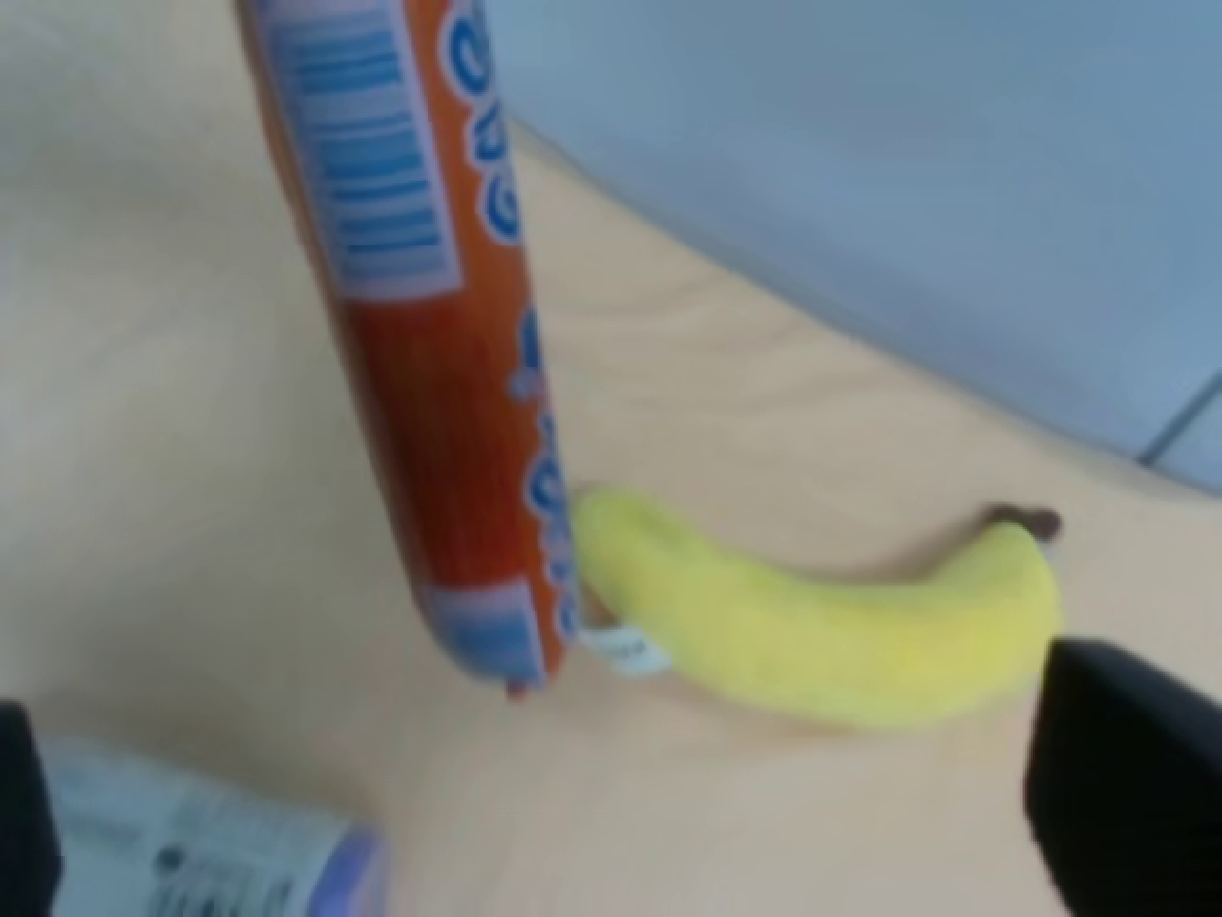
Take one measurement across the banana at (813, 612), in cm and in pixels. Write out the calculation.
Real size ≈ 15.0 cm
Edges: (599, 602), (1059, 625)
Size in the image = √((1059 − 599)² + (625 − 602)²) = 461 px
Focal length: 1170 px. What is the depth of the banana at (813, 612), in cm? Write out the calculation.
Depth = focal length × real size ÷ size in the image = 1170 × 15.0 ÷ 461 = 38.1 cm
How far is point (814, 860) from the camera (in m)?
0.370
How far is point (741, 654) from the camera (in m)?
0.367
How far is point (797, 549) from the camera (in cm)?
43.0
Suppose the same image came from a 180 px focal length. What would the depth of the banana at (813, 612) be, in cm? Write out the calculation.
Depth = focal length × real size ÷ size in the image = 180 × 15.0 ÷ 461 = 5.9 cm
